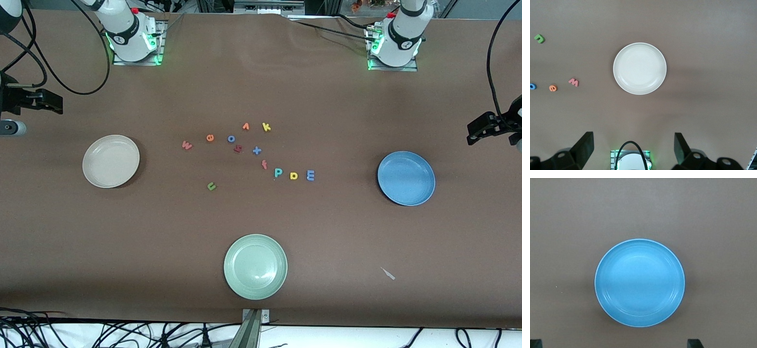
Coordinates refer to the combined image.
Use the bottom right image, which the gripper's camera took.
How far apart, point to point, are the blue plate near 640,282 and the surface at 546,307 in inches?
8.9
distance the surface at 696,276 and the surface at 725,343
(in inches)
6.8
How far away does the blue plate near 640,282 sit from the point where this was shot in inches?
21.9
